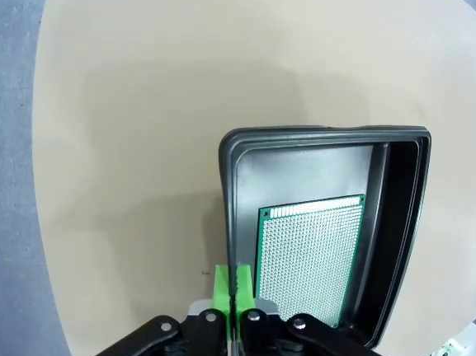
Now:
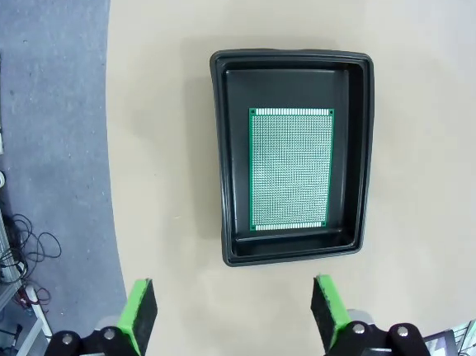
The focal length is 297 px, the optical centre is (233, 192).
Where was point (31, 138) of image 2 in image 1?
out of view
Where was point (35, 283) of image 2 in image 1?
out of view
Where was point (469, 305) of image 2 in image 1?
[443, 331]
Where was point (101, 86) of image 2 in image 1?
[20, 129]
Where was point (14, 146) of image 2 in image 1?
out of view
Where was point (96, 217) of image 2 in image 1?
[24, 275]
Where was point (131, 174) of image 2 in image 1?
[79, 277]
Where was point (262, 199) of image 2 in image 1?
hidden
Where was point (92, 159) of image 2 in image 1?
[14, 211]
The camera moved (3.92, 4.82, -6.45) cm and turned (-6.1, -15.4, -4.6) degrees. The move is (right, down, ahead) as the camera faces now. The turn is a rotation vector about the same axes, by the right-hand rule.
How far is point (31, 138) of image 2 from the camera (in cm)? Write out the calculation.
In image 1: out of view, so can't triangulate
Depth by eye ≈ 106.8 cm
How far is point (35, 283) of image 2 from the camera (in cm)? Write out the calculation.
In image 1: out of view, so can't triangulate
Depth by eye ≈ 133.0 cm
